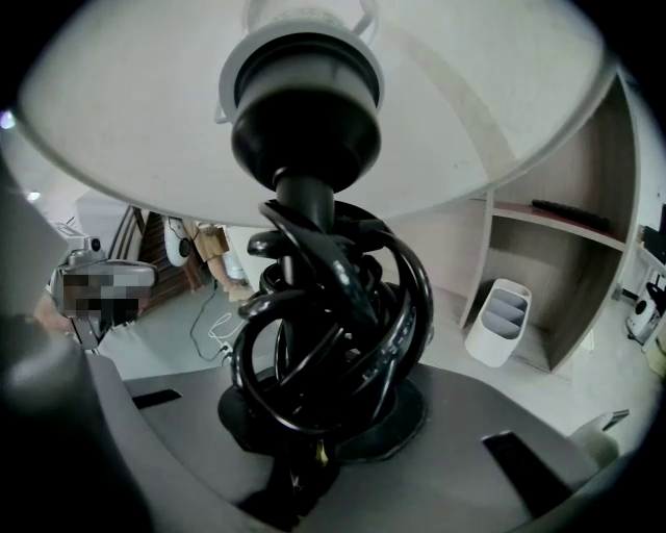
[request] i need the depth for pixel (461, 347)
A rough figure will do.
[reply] about 27 cm
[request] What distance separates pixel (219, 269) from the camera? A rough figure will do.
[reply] about 135 cm
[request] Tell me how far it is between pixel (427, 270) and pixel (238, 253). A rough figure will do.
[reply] about 125 cm
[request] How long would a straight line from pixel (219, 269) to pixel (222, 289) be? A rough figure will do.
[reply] about 53 cm
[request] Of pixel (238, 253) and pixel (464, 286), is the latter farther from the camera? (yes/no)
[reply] no
